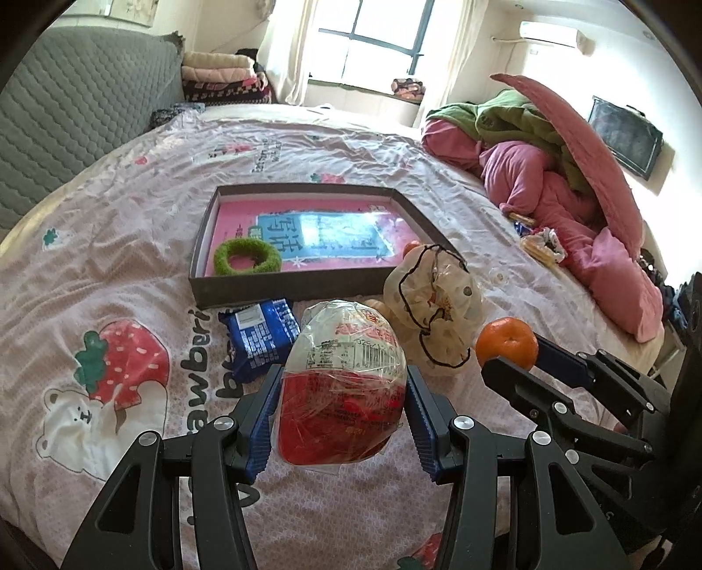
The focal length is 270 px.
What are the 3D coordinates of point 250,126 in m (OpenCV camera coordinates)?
(-0.324, -0.585, 0.731)

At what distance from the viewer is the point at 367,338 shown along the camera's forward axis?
0.101m

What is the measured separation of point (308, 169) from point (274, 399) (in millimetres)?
535

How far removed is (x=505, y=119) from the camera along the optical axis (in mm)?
650

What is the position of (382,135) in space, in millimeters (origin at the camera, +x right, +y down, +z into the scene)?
(136, -627, 882)

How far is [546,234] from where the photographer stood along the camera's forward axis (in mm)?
511

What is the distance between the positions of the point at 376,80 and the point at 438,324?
371.4 cm

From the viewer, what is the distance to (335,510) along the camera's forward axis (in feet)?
0.438

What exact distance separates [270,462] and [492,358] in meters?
0.149

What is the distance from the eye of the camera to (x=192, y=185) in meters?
0.391

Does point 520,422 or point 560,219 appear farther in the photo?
point 560,219

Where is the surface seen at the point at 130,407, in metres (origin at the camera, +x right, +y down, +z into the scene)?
(-0.164, 0.081, 0.144)

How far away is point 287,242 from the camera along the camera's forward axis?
0.322 m

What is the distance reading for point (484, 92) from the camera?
7.440 feet

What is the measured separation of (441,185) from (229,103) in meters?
1.647

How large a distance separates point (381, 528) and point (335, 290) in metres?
0.211

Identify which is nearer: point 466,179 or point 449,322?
point 449,322

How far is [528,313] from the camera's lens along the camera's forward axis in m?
0.316

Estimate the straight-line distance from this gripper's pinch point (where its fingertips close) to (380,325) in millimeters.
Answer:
36

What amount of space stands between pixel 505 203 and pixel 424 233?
43.8 centimetres

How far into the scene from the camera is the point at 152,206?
324mm

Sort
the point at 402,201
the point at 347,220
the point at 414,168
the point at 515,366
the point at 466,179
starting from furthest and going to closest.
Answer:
1. the point at 466,179
2. the point at 414,168
3. the point at 402,201
4. the point at 347,220
5. the point at 515,366

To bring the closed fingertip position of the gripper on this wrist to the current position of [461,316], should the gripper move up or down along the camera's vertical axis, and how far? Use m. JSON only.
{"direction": "up", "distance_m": 0.023}

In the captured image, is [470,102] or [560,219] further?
[470,102]

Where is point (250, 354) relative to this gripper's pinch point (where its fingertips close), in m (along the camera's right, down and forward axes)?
(-0.067, 0.003, 0.047)

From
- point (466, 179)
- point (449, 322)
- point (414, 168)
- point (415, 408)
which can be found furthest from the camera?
point (466, 179)

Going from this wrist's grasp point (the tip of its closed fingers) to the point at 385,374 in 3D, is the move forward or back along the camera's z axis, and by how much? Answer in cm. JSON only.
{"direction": "back", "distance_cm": 3.7}
